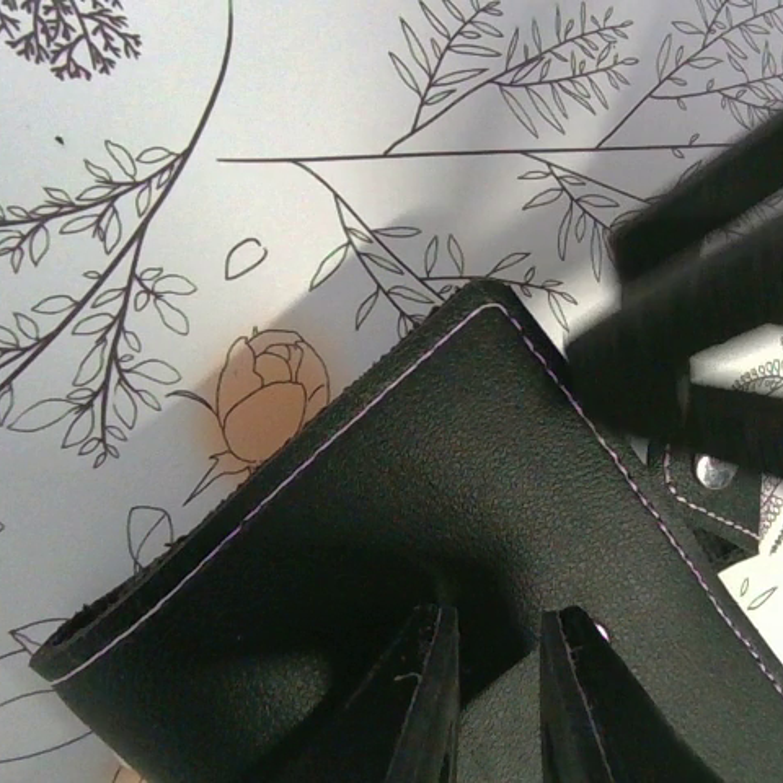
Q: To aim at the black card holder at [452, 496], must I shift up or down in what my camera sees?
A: up
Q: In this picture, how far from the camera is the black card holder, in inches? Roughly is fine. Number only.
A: 4
